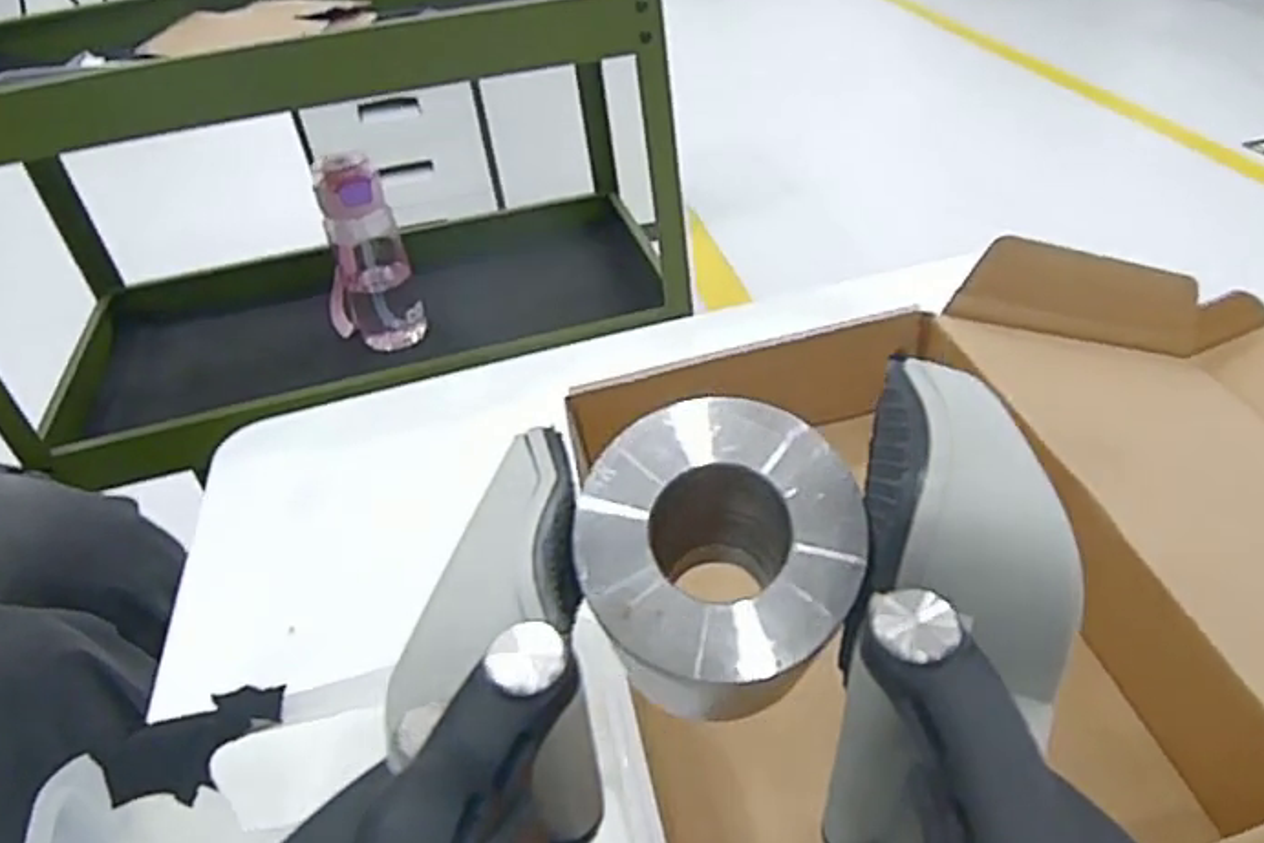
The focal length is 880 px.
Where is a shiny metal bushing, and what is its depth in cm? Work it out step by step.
Pixel: (719, 480)
Endpoints: (611, 445), (818, 652)
Size in pixels = sqrt((818 - 611)**2 + (652 - 445)**2) = 293 px
True size ~ 3.8 cm
Depth = focal length * true size / size in pixels = 880 * 3.8 / 293 = 11.4 cm
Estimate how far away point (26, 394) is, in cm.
178.3
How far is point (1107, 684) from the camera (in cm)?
38.2
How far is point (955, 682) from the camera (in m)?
0.084
